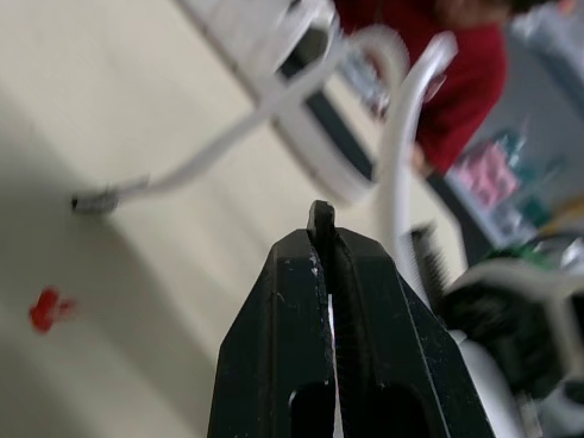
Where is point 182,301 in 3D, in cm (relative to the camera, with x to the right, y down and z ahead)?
(-3.6, 2.7, 15.3)

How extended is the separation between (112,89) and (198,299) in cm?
9.5

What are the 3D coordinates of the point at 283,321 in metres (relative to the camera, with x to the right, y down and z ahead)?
(-0.001, 0.014, 0.065)

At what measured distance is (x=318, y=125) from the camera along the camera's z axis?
32.0 cm

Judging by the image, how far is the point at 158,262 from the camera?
15.4cm

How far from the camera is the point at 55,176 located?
139 mm

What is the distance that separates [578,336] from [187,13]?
0.936ft

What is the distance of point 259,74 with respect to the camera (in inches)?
12.42

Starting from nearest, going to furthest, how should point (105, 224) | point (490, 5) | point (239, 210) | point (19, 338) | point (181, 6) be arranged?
1. point (19, 338)
2. point (105, 224)
3. point (239, 210)
4. point (181, 6)
5. point (490, 5)

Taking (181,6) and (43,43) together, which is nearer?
(43,43)

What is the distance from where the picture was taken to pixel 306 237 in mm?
89

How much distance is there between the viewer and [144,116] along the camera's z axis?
0.196 metres

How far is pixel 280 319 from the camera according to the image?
0.065 m

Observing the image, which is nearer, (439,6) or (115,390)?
(115,390)

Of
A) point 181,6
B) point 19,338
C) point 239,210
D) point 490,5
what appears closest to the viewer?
point 19,338

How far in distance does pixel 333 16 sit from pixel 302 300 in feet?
1.068

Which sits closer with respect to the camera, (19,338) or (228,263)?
(19,338)

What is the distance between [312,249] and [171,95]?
0.171 meters

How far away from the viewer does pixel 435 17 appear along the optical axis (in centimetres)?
93.9

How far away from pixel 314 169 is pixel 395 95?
0.218 meters

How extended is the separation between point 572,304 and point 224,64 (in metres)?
0.239

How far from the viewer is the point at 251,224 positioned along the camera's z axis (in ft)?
0.710

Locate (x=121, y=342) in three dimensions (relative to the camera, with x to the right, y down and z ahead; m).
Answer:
(-0.046, 0.033, 0.126)
